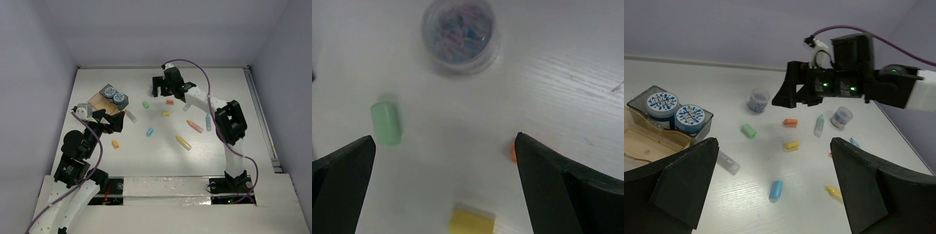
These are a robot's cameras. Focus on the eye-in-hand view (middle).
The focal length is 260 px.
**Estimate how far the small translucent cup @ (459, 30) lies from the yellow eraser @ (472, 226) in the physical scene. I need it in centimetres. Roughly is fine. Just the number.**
17

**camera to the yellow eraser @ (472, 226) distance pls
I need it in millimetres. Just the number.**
235

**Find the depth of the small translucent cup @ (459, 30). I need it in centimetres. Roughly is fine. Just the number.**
20

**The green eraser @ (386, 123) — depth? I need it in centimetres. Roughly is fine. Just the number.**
24

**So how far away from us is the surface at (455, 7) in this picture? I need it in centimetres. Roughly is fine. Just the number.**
19

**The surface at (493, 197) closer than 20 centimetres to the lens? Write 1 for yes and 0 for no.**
0

